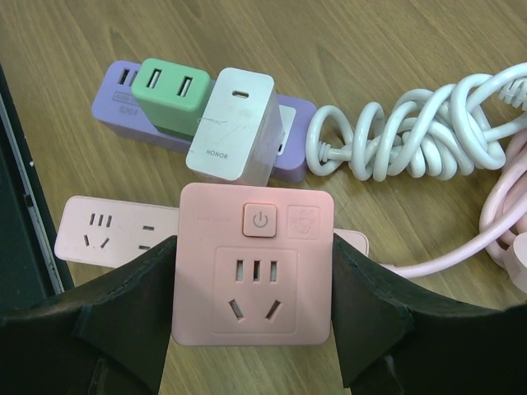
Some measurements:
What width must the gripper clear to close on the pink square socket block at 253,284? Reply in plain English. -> The true width of the pink square socket block at 253,284 is 5.7 cm.
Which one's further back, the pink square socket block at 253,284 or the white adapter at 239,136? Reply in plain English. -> In this photo, of the pink square socket block at 253,284 and the white adapter at 239,136, the more distant one is the white adapter.
